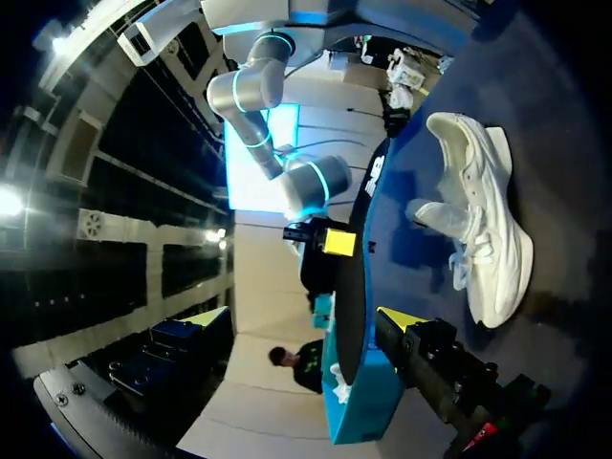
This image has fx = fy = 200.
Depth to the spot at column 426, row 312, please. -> 14 in
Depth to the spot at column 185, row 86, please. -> 127 in
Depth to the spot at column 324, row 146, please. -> 89 in
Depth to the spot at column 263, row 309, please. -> 101 in
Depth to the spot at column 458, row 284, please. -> 8 in
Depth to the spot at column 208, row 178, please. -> 201 in
